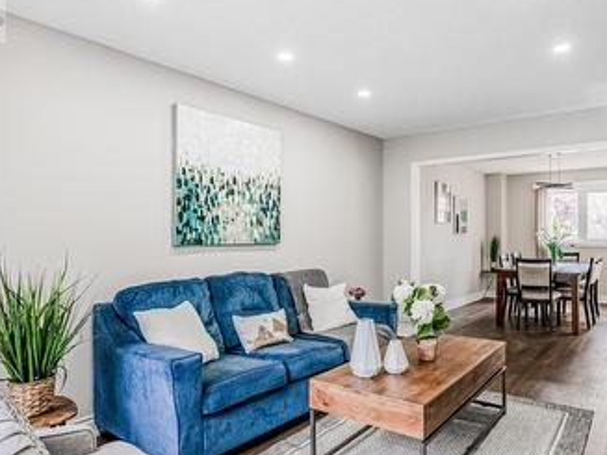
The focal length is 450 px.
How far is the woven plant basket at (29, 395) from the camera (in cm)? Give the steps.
Opposite edges: (8, 393), (56, 393)
True span ≈ 23.0 cm
Span in pixels = 56 − 8 = 48 px
Depth = focal length × true span / span in pixels = 450 × 23.0 / 48 = 215.6 cm
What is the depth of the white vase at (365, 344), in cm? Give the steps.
Opposite edges: (359, 319), (367, 378)
True span ≈ 32.3 cm
Span in pixels = √((367 − 359)² + (378 − 319)²) = 60 px
Depth = focal length × true span / span in pixels = 450 × 32.3 / 60 = 242.2 cm
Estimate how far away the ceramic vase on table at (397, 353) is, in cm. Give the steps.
Opposite edges: (396, 337), (396, 374)
True span ≈ 20.8 cm
Span in pixels = 374 − 337 = 37 px
Depth = focal length × true span / span in pixels = 450 × 20.8 / 37 = 253.0 cm
